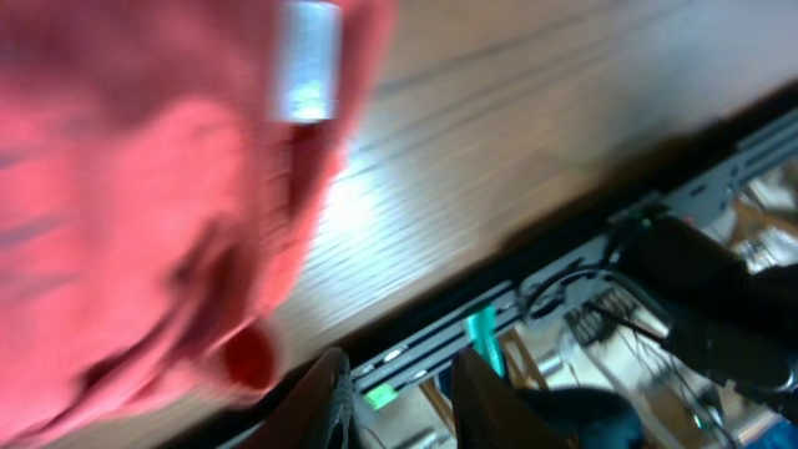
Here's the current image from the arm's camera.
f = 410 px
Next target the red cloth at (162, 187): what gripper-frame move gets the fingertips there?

Left by 7 cm / up by 3 cm / forward by 5 cm

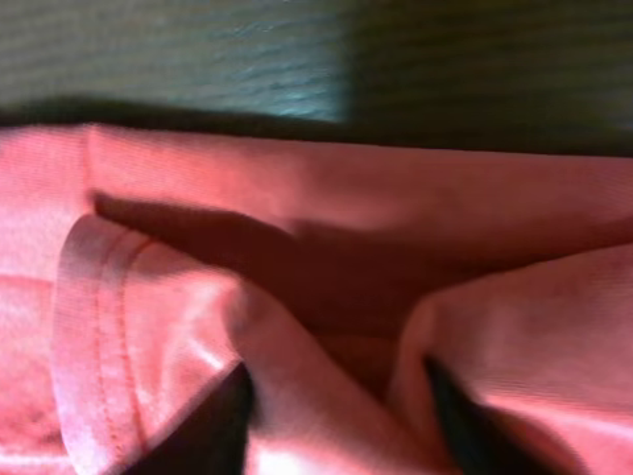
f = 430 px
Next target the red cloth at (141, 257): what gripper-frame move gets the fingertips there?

Left by 5 cm / up by 2 cm / forward by 2 cm

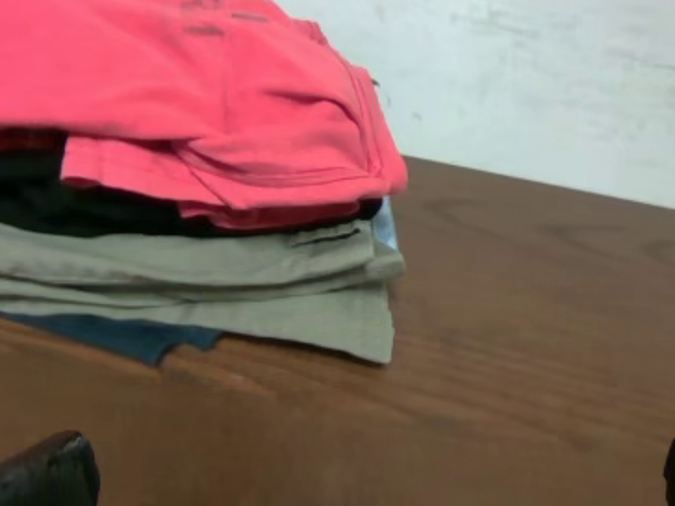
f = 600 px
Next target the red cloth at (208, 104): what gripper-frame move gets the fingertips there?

Left by 9 cm / up by 0 cm / forward by 23 cm

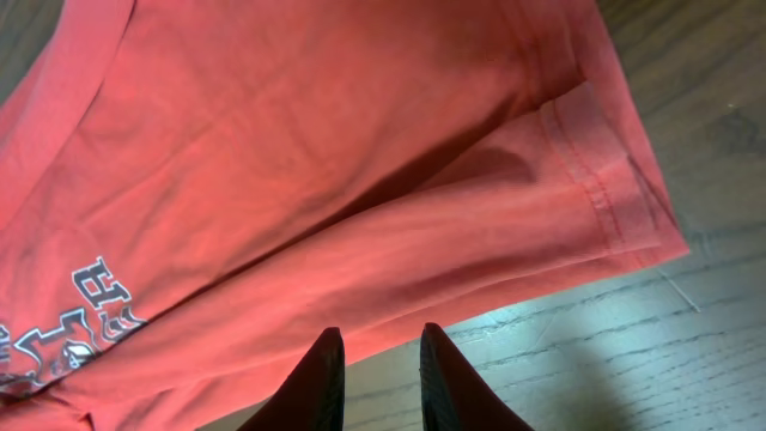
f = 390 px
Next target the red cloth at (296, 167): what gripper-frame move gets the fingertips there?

Left by 5 cm / up by 1 cm / forward by 13 cm

